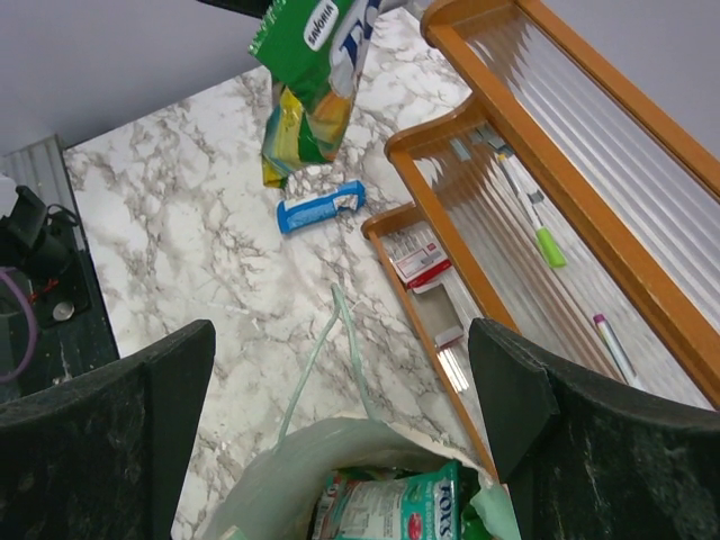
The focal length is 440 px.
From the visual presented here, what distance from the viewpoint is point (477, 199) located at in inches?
18.38

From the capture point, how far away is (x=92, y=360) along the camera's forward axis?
57.7 cm

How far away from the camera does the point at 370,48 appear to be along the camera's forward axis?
83.3cm

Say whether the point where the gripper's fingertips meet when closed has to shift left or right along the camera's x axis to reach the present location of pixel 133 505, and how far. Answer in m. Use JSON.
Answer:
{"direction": "left", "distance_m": 0.042}

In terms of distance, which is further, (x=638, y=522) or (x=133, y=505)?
(x=133, y=505)

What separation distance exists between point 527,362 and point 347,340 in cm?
46.6

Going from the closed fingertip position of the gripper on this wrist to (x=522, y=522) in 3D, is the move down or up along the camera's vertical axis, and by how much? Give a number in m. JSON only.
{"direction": "down", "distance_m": 0.041}

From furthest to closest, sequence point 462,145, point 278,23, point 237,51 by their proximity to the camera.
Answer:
point 237,51 → point 462,145 → point 278,23

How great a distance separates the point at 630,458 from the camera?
0.063m

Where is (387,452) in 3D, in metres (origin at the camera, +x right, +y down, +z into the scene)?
(0.023, 0.163, 0.398)

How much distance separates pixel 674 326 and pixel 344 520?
0.280 meters

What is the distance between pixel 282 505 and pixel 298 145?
0.945ft

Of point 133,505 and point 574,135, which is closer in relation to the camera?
point 133,505

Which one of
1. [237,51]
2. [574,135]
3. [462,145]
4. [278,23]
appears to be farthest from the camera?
[237,51]

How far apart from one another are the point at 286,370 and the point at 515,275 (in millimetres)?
296

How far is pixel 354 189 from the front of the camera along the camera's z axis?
64.6cm

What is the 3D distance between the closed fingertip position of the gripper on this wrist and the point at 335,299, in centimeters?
44.0

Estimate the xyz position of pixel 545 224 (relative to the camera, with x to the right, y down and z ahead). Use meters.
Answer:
(0.179, -0.047, 0.433)

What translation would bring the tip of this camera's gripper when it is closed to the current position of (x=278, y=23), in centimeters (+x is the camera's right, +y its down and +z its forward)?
(-2.6, -11.6, 2.3)

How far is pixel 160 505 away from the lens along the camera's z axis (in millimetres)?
105

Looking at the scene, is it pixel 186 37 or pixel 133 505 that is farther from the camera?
pixel 186 37

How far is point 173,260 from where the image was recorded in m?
0.641

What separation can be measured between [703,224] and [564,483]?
0.877 feet

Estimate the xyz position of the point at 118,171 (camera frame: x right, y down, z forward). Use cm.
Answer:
(-41.0, -16.9, 73.9)

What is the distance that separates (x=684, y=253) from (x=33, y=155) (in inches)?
37.40

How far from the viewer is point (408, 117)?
0.738 meters

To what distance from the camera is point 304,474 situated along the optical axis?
0.360 m
